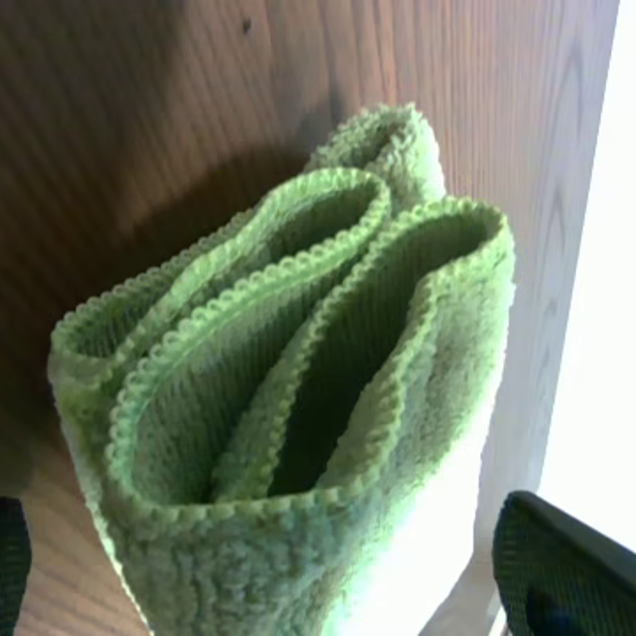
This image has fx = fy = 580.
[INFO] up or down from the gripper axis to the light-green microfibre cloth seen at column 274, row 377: up
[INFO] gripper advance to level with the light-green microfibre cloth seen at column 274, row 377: 0.7 centimetres
